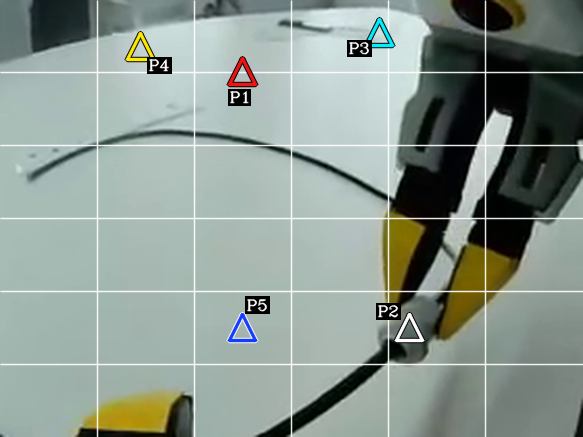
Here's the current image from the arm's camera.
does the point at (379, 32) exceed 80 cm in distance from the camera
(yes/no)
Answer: Yes.
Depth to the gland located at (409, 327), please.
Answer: The camera is 17.6 cm from the gland located at (409, 327).
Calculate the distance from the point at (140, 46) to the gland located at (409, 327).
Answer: It's about 98.5 cm.
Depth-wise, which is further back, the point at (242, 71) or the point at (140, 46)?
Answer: The more distant is the point at (140, 46).
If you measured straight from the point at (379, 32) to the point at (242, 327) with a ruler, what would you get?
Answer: Estimated: 130.0 cm.
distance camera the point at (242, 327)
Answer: The point at (242, 327) sits about 30.3 cm away.
